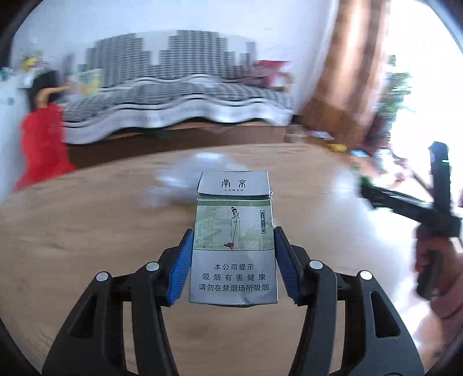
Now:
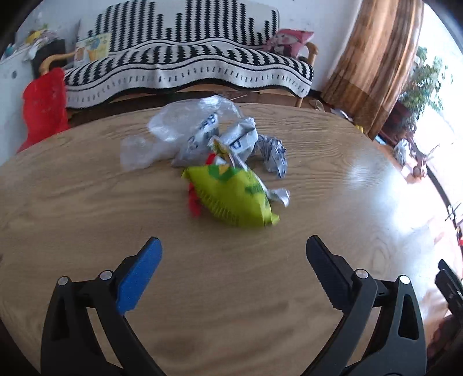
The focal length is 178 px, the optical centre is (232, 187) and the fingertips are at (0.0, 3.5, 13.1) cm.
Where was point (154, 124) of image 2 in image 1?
[164, 174]
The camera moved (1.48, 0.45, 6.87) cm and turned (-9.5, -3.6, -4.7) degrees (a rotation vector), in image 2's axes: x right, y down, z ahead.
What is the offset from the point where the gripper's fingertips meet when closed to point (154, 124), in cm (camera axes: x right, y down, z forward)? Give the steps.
Same point in image 1: (164, 174)
Lens distortion: too large to triangulate
Depth ≈ 17.6 cm
Right of the camera ≈ -8.6 cm
Down from the camera ≈ -7.0 cm
Offset = (right, down, depth) - fingertips = (-8.6, -7.0, 17.6) - (0.0, 3.5, 13.1) = (-8.6, -10.5, 4.5) cm
Between the fingers? no
